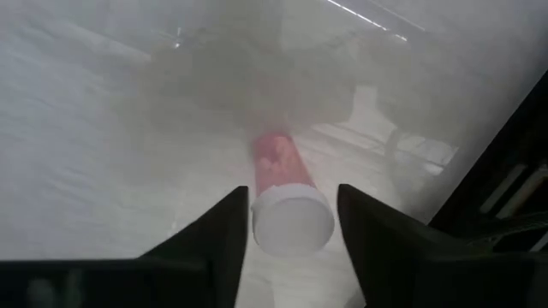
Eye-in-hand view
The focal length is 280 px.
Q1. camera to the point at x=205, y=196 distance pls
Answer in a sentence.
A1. The depth of the point at x=205, y=196 is 15.1 cm.

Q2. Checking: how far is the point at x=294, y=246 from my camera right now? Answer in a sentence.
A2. Measured from the camera, the point at x=294, y=246 is 8.8 cm away.

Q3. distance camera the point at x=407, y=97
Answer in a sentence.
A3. The distance from the camera to the point at x=407, y=97 is 13.4 cm.

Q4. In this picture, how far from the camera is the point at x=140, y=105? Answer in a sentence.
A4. The point at x=140, y=105 is at a depth of 12.9 cm.

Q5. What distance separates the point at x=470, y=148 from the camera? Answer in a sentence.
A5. The distance from the camera to the point at x=470, y=148 comes out to 14.6 cm.

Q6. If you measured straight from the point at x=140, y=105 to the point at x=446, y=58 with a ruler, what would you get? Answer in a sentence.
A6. The estimated distance from the point at x=446, y=58 to the point at x=140, y=105 is 14.3 cm.

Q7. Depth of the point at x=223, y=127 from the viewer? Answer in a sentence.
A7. The estimated depth of the point at x=223, y=127 from the camera is 13.5 cm.

